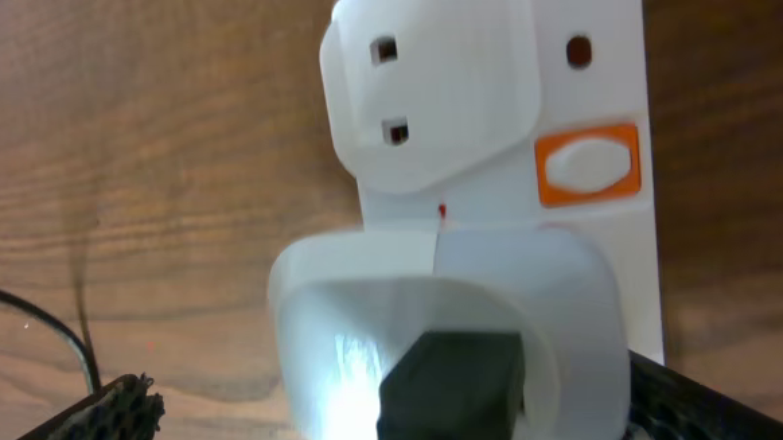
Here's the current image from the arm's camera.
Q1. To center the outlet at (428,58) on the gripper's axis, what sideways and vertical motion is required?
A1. 0.017 m to the right, 0.067 m up.

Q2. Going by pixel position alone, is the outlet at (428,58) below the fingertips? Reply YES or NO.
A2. NO.

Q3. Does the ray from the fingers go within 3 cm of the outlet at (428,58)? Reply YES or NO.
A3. NO.

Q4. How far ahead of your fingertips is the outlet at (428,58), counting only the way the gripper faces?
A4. 0.032 m.

